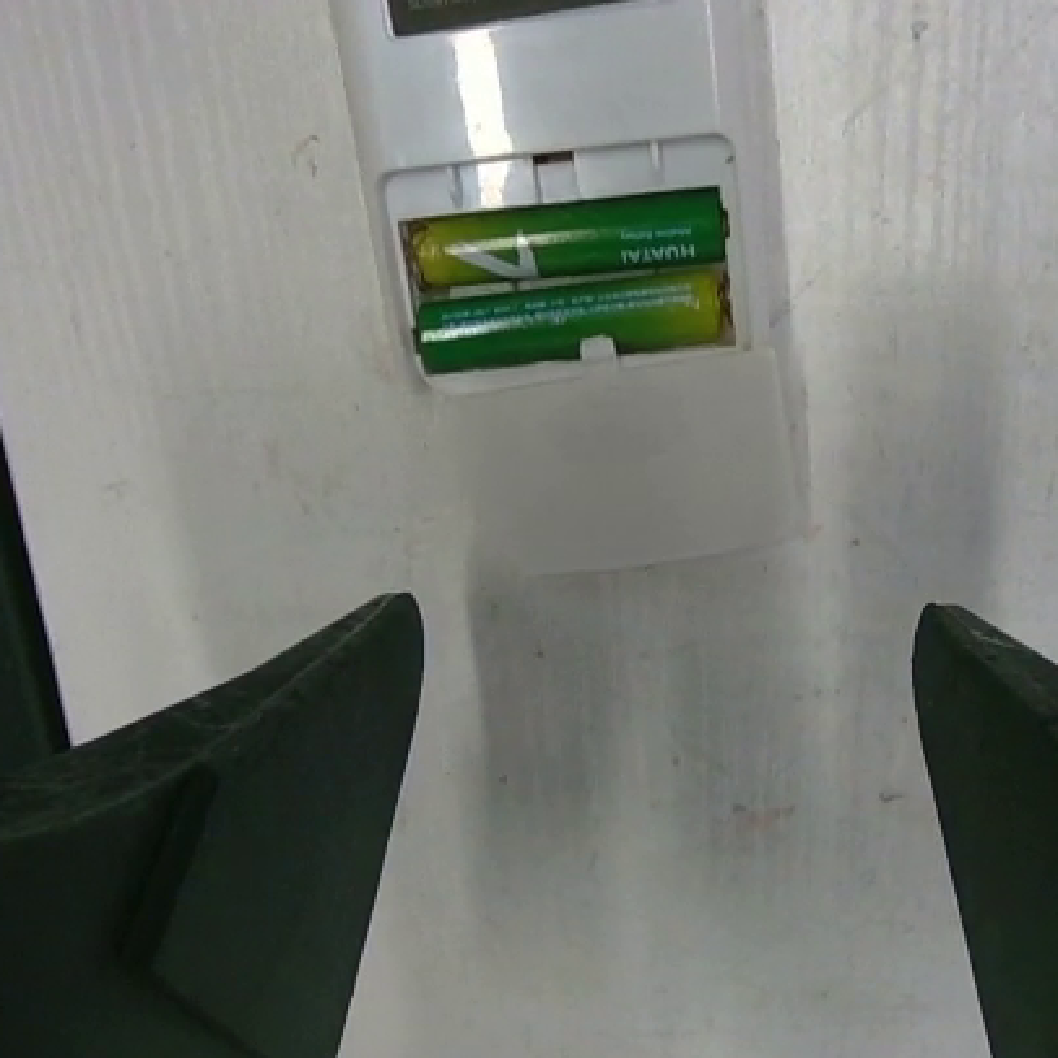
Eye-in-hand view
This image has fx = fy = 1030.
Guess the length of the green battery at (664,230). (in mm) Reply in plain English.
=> It's about 44 millimeters long.
